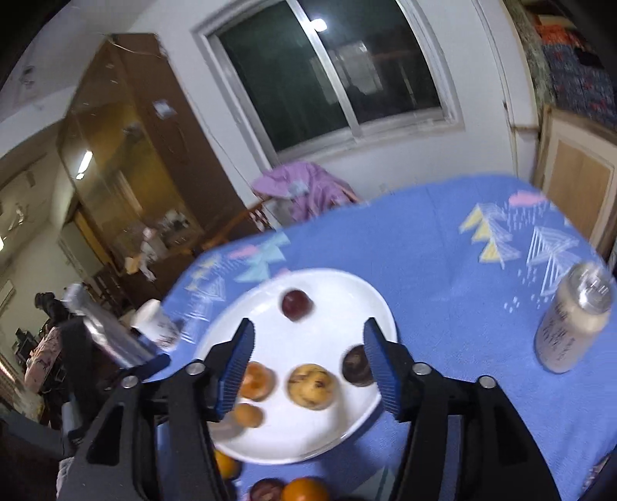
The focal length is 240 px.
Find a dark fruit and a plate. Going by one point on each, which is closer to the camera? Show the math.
Dark fruit: at (296, 305), depth ~ 29.3 cm
Plate: at (294, 434), depth ~ 18.5 cm
Depths: 18.5 < 29.3
Closer to the camera: plate
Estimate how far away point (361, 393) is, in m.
0.191
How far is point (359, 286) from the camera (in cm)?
27.4
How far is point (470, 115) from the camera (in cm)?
81.5
